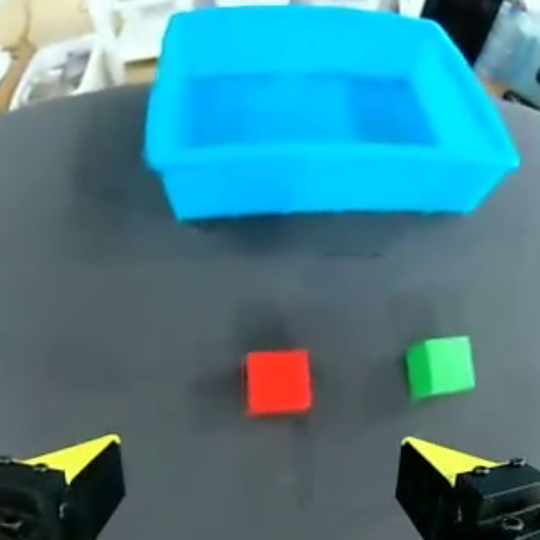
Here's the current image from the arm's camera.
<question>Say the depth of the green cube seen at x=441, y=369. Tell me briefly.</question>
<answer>Around 19.3cm.</answer>
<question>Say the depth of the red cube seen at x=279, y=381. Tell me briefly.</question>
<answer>Around 18.9cm.</answer>
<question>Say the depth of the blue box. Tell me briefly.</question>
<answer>Around 19.8cm.</answer>
